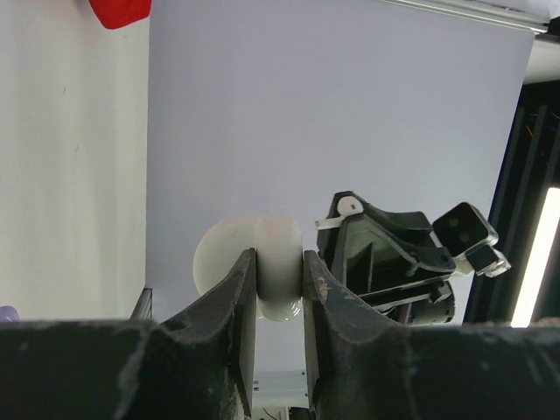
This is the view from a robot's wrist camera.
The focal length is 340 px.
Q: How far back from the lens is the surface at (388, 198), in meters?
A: That's 0.89 m.
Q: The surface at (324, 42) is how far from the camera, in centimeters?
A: The depth is 77 cm.
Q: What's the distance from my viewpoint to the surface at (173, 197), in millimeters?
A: The surface at (173, 197) sits about 780 mm away.
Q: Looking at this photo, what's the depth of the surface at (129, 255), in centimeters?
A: 59 cm.
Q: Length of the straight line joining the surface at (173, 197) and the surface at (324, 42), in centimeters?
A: Best guess: 49 cm.
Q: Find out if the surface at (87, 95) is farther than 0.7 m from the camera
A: no
